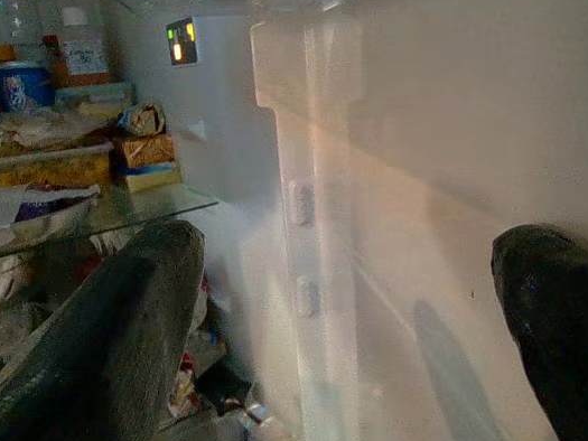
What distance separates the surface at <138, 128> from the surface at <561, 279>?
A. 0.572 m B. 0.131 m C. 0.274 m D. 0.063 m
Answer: A
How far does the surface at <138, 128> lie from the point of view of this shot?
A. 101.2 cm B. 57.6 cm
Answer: B
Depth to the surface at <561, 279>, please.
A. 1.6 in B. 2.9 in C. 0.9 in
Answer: B
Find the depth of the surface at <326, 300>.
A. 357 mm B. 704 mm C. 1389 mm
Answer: A
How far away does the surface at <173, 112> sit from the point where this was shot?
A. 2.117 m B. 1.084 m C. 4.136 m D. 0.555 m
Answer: D
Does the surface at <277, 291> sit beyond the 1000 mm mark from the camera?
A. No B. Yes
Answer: A
